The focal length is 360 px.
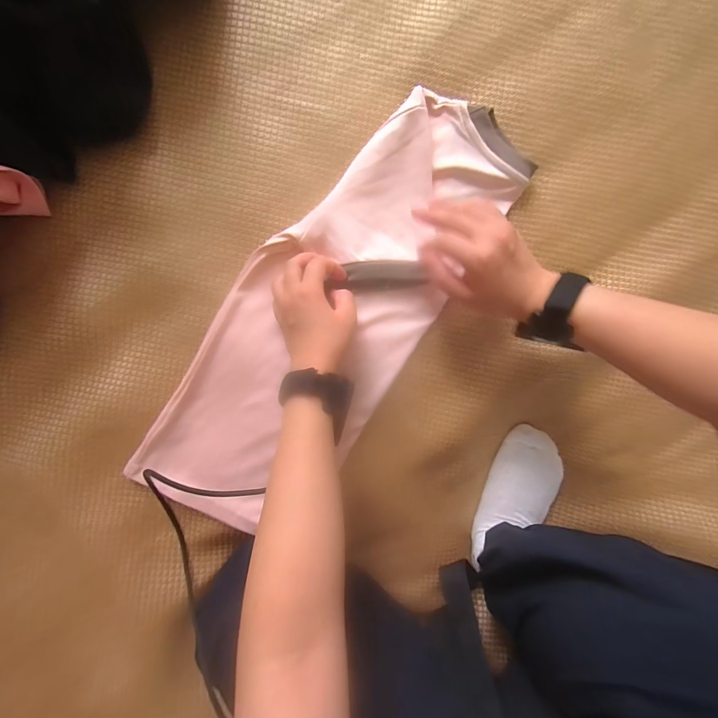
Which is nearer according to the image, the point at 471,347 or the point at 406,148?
the point at 406,148

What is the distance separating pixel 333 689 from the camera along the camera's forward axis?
0.225m

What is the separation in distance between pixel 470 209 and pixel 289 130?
0.680 feet

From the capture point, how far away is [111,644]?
1.343 feet

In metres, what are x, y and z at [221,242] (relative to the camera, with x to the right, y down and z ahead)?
(-0.146, -0.123, 0.382)

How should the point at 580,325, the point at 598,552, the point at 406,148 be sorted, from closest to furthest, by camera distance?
the point at 598,552 < the point at 580,325 < the point at 406,148

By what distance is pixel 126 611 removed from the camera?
399 mm

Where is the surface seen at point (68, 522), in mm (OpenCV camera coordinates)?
(-318, 179, 394)

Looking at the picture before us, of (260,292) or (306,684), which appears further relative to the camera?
(260,292)

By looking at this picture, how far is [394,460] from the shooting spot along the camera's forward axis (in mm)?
416

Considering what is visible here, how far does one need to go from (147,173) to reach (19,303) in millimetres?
190

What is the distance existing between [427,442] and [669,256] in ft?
1.134

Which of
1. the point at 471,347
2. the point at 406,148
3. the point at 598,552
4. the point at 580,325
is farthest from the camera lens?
the point at 471,347

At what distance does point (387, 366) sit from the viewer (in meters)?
0.403

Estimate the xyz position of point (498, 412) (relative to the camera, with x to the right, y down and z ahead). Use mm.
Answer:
(167, 64, 431)

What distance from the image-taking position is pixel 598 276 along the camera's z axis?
41.4 cm

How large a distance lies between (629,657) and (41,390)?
1.728 feet

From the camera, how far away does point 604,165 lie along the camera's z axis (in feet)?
1.298

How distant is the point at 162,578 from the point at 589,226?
2.027 ft

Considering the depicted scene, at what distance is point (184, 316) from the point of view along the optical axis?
38.4 cm

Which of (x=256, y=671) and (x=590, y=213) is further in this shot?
(x=590, y=213)

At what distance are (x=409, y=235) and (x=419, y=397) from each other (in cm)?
17.7

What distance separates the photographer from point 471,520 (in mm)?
463
